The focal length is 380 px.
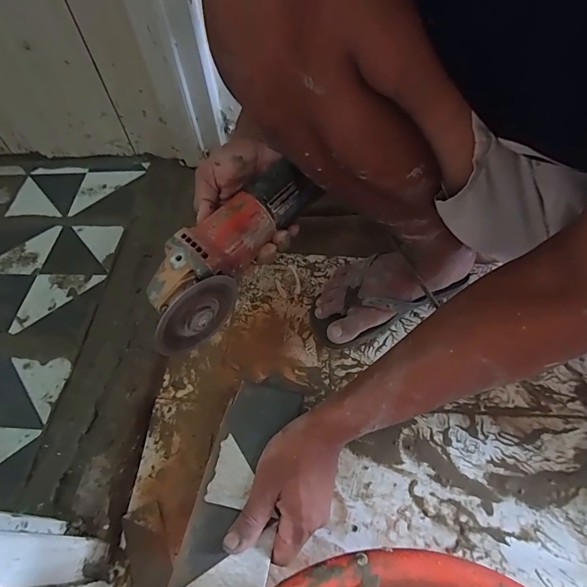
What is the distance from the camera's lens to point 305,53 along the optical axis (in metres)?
0.248

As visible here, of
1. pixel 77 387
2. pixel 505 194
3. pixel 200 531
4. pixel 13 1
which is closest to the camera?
pixel 200 531

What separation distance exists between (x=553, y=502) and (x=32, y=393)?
645 millimetres

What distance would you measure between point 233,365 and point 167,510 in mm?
188

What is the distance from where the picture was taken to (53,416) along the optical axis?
46.5 centimetres

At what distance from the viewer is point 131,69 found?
0.653 meters

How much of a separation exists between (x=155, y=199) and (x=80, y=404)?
39.3 centimetres

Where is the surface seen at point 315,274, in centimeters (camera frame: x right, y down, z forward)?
(3.4, -2.6, 59.4)

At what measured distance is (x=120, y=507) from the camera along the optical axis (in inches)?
15.52

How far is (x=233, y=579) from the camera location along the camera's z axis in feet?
0.981

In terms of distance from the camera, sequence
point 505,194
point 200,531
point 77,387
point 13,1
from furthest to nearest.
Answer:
point 13,1 > point 77,387 > point 505,194 > point 200,531

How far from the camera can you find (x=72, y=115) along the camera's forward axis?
0.720 metres

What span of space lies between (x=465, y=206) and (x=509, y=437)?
0.922 feet

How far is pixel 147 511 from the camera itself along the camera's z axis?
1.286 ft

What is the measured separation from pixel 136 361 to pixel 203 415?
12.2 centimetres

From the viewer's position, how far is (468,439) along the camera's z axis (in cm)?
43.5

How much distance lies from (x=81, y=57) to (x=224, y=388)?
569 mm

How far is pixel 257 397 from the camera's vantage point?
38.8cm

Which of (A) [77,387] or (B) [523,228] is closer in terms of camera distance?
(B) [523,228]

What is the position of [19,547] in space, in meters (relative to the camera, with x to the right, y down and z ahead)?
(-0.203, 0.189, 0.258)

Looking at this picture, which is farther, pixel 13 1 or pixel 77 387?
pixel 13 1

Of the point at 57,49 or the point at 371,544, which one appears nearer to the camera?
the point at 371,544

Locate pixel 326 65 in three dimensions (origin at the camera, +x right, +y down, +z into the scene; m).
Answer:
(0.020, -0.140, 0.253)
